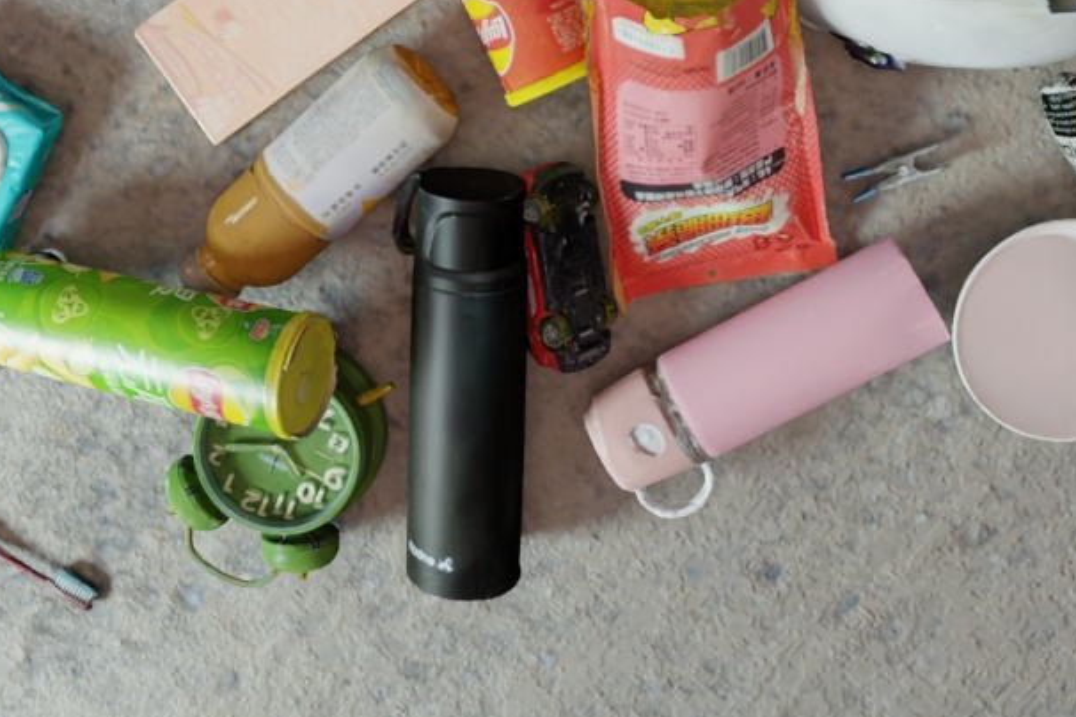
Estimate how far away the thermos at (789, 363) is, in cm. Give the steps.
Edge pixels: (609, 476), (921, 282)
True size across the line of sight ≈ 20.6 cm
Apparent size = sqrt((921 - 609)^2 + (476 - 282)^2) = 367 px
Focal length ≈ 1630 px
Distance from the camera = focal length * true size / apparent size = 1630 * 20.6 / 367 = 91.5 cm
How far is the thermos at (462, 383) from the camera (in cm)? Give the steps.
Edge pixels: (459, 167), (473, 601)
True size across the line of sight ≈ 24.9 cm
Apparent size = sqrt((473 - 459)^2 + (601 - 167)^2) = 434 px
Distance from the camera = focal length * true size / apparent size = 1630 * 24.9 / 434 = 93.5 cm
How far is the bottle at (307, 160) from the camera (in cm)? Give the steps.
Edge pixels: (194, 289), (431, 65)
True size across the line of sight ≈ 18.8 cm
Apparent size = sqrt((431 - 194)^2 + (289 - 65)^2) = 326 px
Distance from the camera = focal length * true size / apparent size = 1630 * 18.8 / 326 = 94.0 cm
